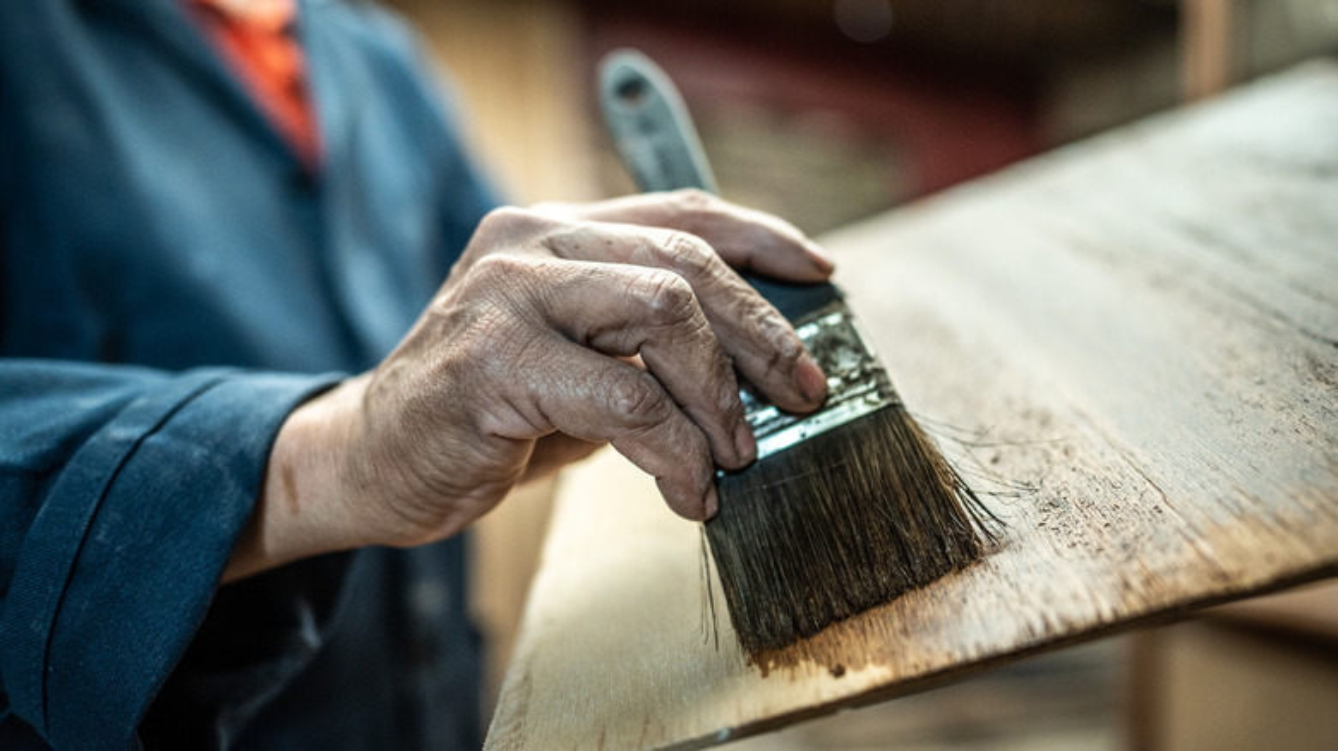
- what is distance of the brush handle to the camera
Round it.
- 0.30m
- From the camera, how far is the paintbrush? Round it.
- 0.24m
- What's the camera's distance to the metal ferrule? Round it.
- 0.25m
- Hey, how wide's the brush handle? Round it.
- 0.03m
